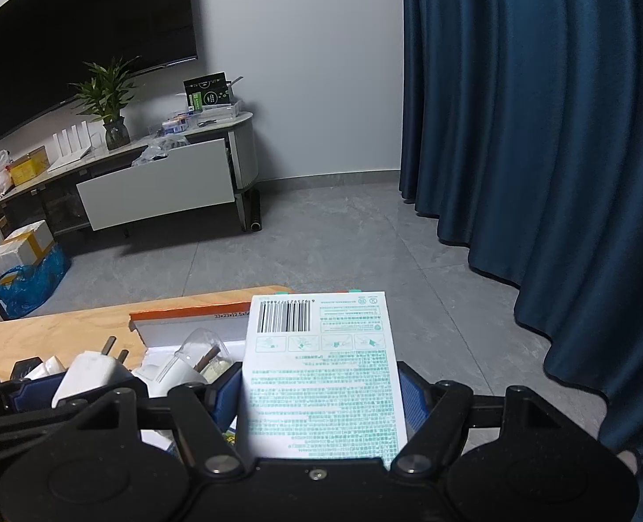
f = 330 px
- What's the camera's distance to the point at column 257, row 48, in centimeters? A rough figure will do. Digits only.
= 117
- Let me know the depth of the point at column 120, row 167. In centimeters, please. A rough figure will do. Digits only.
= 103
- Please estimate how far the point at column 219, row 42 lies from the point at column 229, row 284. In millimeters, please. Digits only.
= 1037
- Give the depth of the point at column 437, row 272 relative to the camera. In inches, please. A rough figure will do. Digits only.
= 39
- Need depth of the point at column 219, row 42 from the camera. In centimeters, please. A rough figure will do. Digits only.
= 113
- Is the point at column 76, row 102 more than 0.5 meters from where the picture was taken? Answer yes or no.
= yes
